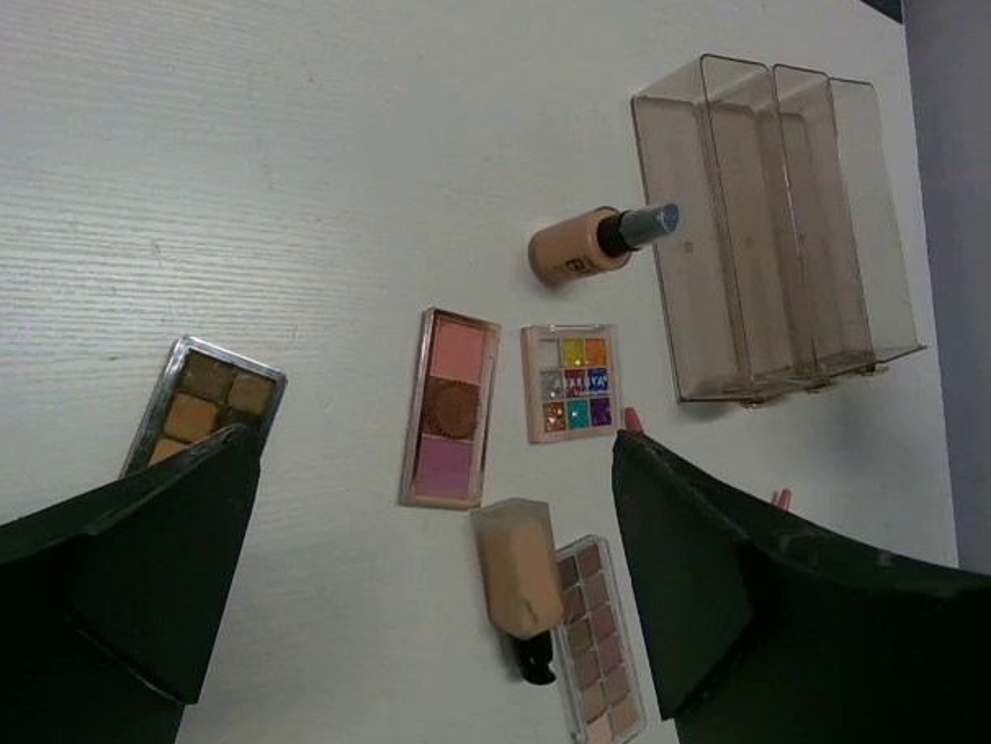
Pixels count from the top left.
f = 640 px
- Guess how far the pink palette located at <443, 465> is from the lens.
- 346 mm
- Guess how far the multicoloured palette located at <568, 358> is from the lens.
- 402 mm
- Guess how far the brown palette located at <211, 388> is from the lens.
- 288 mm
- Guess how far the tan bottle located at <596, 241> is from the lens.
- 354 mm
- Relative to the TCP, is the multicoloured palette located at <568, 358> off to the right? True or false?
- True
